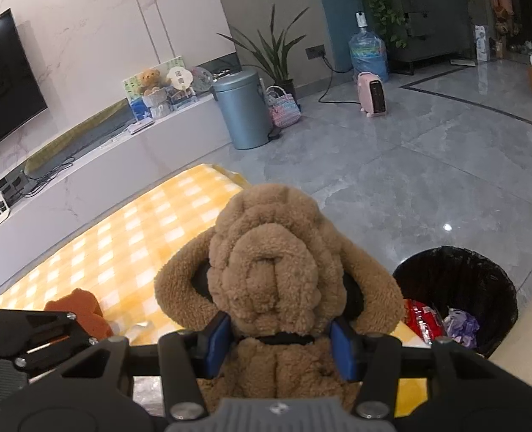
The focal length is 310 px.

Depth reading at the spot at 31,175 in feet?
5
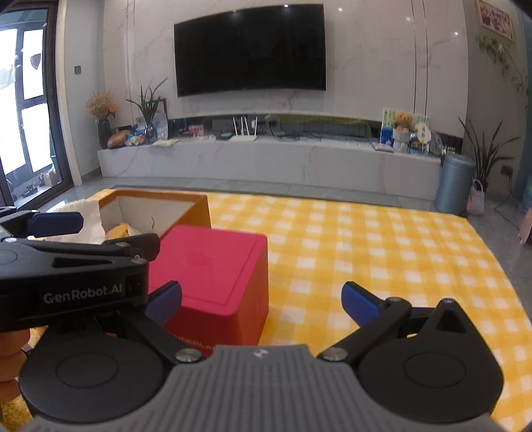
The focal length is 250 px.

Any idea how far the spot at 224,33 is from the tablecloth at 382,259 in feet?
6
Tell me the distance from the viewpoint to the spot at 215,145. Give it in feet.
6
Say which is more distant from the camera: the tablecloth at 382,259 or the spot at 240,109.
spot at 240,109
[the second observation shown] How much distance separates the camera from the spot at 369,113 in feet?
5
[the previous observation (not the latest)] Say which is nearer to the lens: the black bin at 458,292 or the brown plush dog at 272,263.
brown plush dog
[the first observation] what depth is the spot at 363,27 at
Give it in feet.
7
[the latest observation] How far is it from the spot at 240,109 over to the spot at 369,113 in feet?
3
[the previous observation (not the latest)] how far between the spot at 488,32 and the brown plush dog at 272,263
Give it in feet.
13
